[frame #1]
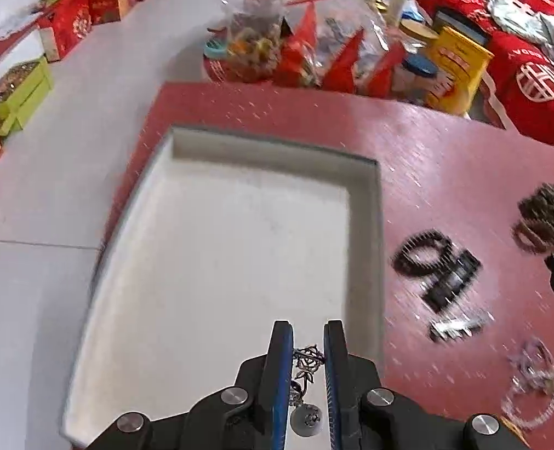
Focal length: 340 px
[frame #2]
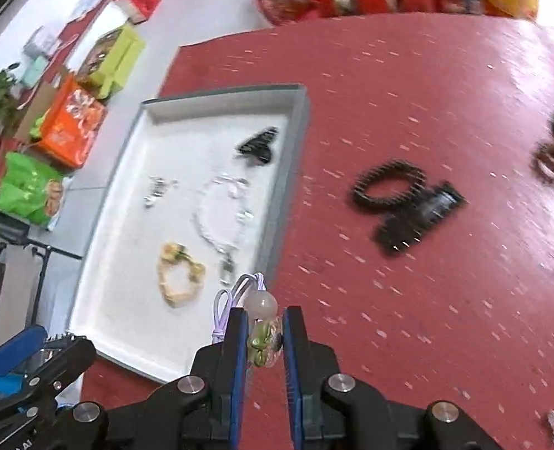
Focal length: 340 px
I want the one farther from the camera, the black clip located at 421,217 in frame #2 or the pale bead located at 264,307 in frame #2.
black clip
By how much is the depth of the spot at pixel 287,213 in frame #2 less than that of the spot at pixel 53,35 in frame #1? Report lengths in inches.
41.7
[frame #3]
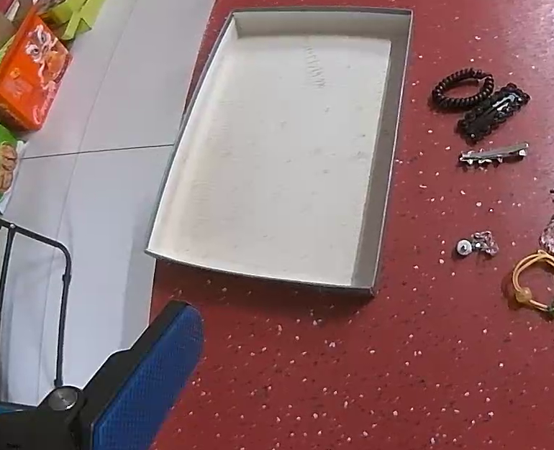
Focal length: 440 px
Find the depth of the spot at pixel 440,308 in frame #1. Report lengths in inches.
10.6
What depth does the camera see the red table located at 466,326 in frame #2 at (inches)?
8.7
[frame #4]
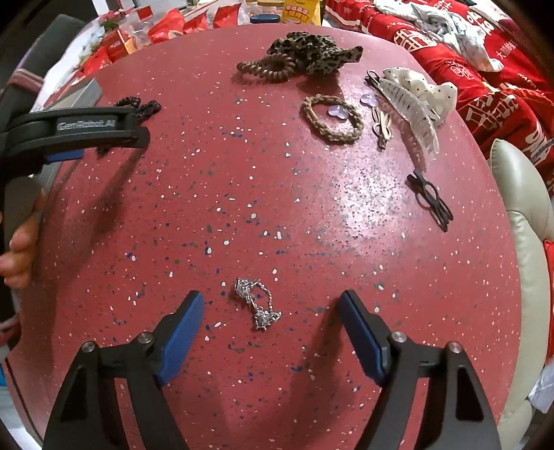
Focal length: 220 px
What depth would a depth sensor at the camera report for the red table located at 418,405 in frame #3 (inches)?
12.5
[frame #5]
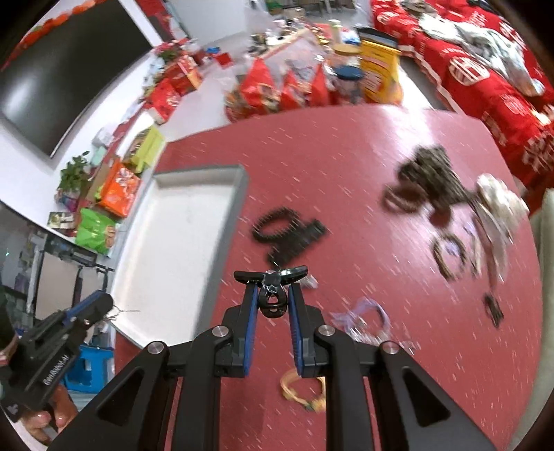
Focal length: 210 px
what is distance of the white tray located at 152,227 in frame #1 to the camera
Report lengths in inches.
11.3
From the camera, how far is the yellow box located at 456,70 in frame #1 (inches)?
26.8
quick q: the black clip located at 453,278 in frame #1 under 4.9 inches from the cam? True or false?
False
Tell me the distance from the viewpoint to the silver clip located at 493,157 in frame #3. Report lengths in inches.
14.0
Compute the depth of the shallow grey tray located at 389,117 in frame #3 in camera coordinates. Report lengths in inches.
15.9
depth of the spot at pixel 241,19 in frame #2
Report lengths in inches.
54.4
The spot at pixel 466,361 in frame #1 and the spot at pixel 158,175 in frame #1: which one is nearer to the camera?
spot at pixel 466,361 in frame #1
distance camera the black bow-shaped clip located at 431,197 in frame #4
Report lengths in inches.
5.6
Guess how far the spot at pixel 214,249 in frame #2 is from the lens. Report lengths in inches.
12.3
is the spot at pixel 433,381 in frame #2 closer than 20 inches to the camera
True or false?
True
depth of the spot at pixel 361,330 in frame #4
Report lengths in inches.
3.1
